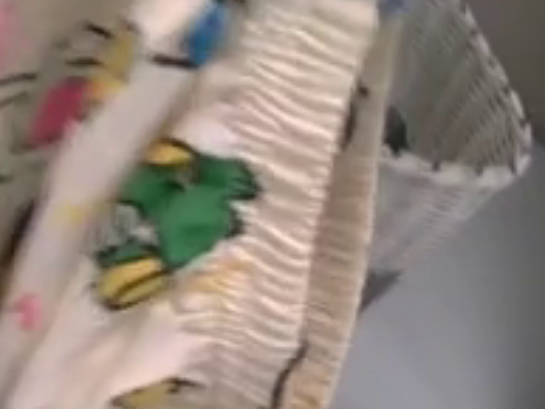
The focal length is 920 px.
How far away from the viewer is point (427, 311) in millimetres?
1182

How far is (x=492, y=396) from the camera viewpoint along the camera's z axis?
3.699 ft

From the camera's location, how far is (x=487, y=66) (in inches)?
31.17

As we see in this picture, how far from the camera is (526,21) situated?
56.17 inches

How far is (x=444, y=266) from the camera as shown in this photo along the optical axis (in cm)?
123.9
